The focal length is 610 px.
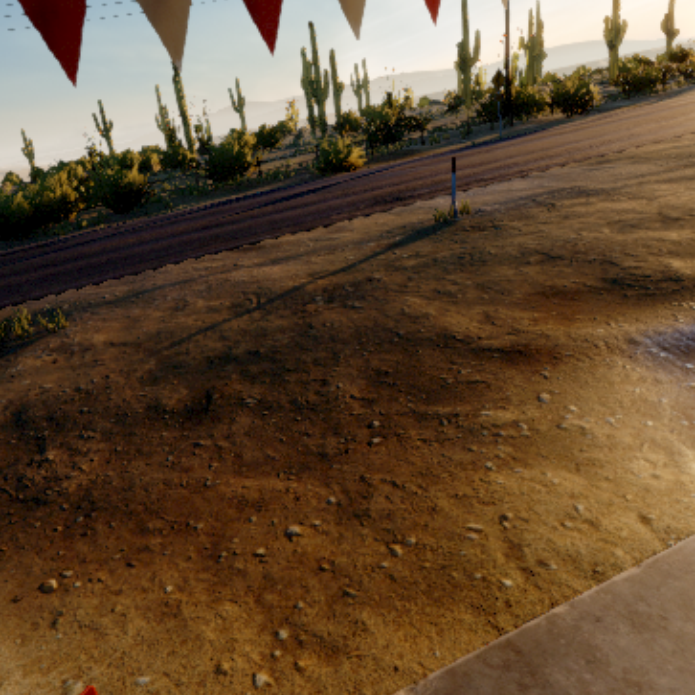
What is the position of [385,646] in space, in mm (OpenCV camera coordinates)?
(180, 1525, 3139)

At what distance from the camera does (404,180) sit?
17.5 m

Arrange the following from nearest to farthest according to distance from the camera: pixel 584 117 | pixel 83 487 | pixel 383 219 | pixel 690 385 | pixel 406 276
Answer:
pixel 83 487, pixel 690 385, pixel 406 276, pixel 383 219, pixel 584 117

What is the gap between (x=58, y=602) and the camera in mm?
3502

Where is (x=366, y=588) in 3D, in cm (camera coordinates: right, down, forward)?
(9, 138, 351)

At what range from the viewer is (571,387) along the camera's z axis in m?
5.56

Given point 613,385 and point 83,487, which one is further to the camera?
point 613,385

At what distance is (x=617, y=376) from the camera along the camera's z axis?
570cm

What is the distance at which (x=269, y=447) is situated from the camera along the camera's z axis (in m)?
5.06

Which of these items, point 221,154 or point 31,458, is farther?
point 221,154

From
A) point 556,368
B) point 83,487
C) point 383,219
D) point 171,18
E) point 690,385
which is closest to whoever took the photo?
point 171,18

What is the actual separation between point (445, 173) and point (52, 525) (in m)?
15.6

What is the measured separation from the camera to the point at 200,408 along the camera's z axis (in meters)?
5.77

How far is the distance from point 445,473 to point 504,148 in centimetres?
1918

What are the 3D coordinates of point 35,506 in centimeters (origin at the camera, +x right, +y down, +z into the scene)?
(-242, 123, 443)

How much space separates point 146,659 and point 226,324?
516cm

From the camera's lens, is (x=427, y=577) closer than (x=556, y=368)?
Yes

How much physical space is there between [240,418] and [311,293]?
3.48 m

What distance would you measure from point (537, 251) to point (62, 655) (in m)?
8.02

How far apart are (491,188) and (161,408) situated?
1084 cm

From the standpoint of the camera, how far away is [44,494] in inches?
179

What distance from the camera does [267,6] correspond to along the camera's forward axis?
3095mm

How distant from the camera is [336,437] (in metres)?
5.12
